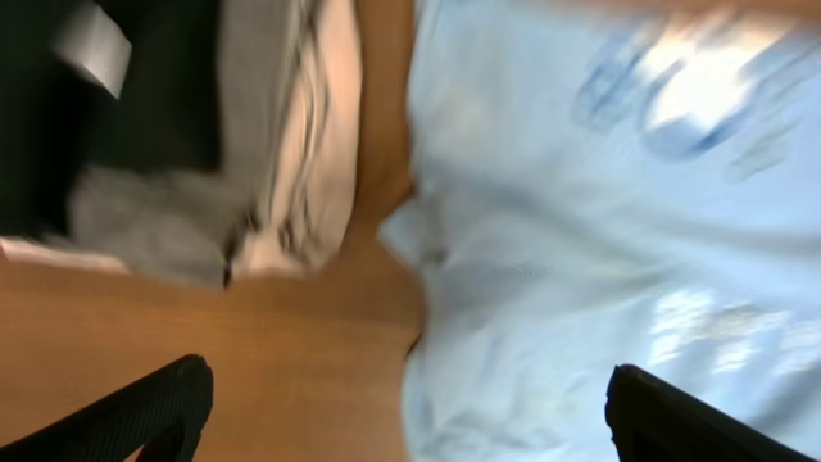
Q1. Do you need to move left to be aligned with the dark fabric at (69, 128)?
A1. yep

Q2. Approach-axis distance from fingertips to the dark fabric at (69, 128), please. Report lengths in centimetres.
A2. about 12.2 cm

